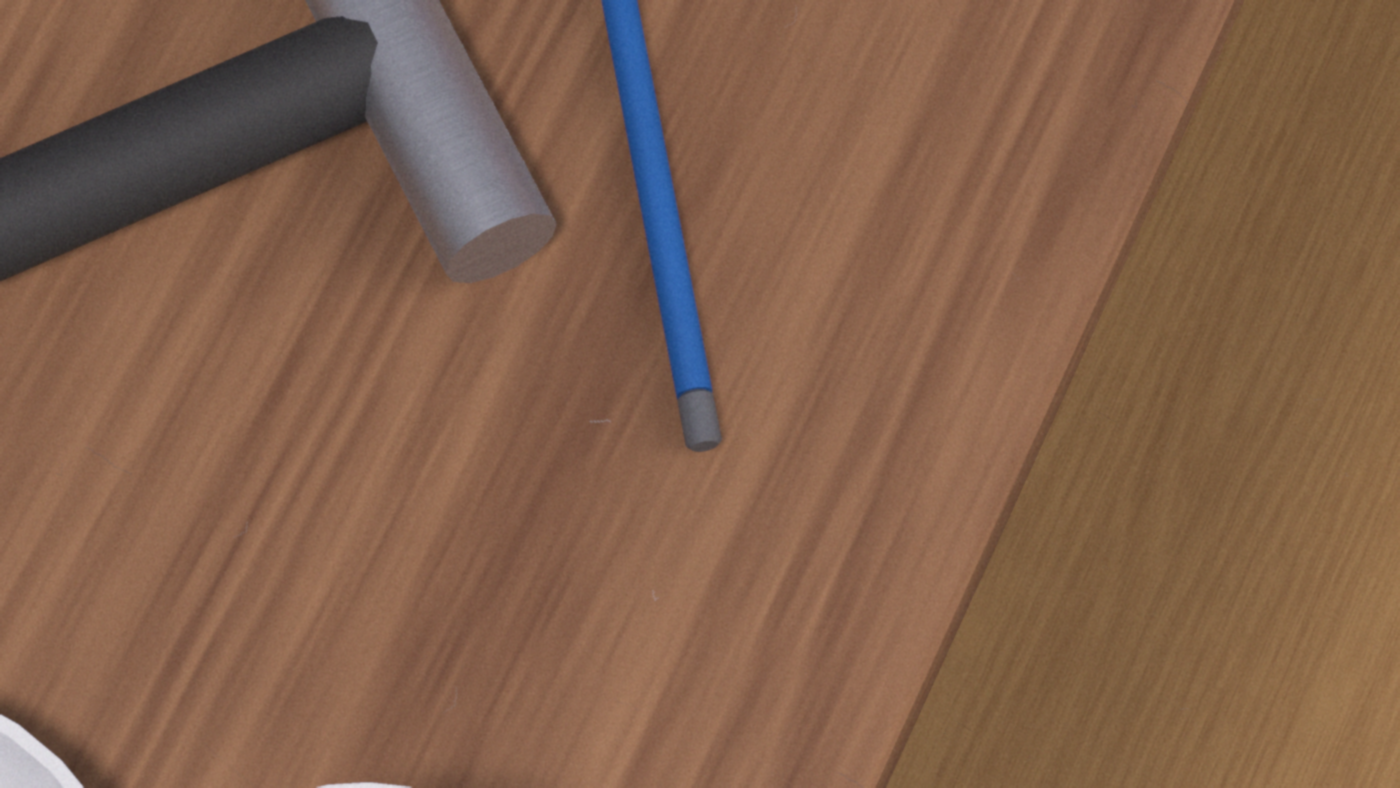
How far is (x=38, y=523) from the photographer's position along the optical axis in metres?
0.975

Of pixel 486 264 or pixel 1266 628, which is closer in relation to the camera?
pixel 486 264

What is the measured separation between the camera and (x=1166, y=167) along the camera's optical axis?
103.4 centimetres

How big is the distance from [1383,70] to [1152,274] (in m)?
0.148

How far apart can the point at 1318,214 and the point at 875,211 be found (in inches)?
40.30

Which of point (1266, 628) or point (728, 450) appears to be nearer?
point (728, 450)

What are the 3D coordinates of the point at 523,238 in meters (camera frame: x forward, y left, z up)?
(0.987, 0.039, 0.034)

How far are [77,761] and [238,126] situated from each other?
144mm

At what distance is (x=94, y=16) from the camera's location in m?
1.022

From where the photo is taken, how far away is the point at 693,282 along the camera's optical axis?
0.998m

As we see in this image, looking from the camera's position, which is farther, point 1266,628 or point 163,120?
point 1266,628

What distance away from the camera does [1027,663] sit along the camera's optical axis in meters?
1.919

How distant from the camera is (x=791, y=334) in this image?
993 millimetres

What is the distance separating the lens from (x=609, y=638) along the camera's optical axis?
96.6 cm

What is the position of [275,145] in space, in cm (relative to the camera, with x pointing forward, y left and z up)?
(99.2, 9.4, 5.5)

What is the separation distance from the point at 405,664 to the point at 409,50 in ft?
0.449

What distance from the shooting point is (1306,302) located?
6.508 ft

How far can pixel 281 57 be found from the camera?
0.991 m

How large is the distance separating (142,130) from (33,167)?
2.5 cm

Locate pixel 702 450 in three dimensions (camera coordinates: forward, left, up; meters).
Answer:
(0.981, -0.001, -0.012)

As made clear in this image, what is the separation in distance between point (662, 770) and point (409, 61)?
16.7cm
